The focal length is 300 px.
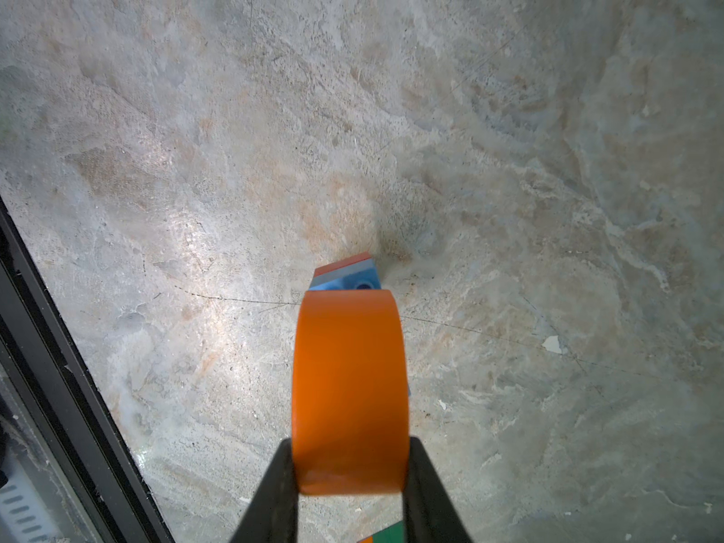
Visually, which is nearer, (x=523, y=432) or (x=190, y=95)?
(x=190, y=95)

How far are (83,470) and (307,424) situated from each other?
33.0 cm

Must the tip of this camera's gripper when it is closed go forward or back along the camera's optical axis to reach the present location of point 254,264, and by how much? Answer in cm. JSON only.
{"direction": "forward", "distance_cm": 15.0}

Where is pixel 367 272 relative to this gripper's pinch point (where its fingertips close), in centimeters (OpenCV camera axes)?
(0.6, -5.2, 4.2)

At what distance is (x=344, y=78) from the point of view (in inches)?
8.87

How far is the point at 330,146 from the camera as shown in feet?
0.765

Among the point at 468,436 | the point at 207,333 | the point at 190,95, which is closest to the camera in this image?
the point at 190,95

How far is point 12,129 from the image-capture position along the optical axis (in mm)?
208

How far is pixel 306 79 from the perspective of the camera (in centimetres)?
22.3

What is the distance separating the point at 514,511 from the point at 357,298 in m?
0.354

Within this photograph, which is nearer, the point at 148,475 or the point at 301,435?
the point at 301,435

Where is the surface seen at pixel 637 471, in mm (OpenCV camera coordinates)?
(286, 195, 323)

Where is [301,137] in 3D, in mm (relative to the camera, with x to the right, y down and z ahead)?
(-46, -94, 230)

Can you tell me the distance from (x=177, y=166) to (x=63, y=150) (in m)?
0.080

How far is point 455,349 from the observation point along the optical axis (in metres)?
0.276

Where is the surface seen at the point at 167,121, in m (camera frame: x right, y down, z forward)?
(-0.142, -0.102, 0.218)

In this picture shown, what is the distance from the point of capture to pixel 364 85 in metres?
0.228

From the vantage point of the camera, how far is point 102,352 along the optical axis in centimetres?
24.5

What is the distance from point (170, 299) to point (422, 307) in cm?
21.0

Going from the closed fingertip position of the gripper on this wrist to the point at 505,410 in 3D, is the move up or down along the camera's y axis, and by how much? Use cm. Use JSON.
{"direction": "down", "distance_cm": 7.2}

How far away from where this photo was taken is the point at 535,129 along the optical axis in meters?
0.247

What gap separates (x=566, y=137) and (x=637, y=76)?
0.066 metres

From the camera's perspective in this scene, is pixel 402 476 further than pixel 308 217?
No

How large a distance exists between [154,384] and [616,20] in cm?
45.5

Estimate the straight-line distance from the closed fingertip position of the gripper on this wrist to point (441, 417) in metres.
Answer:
0.223

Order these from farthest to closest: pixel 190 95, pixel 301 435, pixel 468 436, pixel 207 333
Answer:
pixel 468 436, pixel 207 333, pixel 190 95, pixel 301 435

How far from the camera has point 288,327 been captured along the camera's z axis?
0.257m
